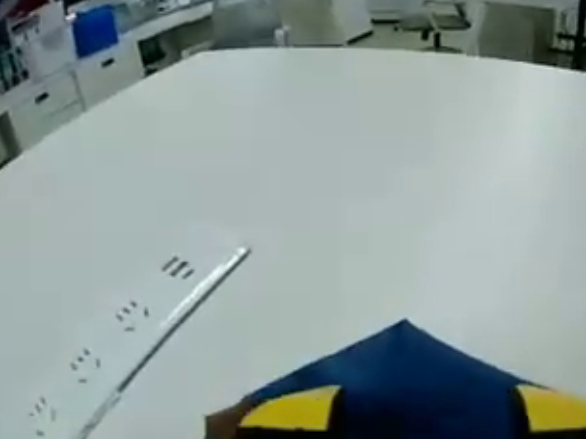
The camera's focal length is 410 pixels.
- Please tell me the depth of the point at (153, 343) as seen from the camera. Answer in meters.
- That's 0.206 meters.
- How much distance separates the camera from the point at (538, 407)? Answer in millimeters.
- About 79 millimeters from the camera.
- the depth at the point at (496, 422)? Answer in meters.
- I'd estimate 0.115 meters.
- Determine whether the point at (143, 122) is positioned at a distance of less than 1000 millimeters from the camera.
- Yes.
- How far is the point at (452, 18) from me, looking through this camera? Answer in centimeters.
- The depth is 241.3 centimeters.
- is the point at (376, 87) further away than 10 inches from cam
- Yes.
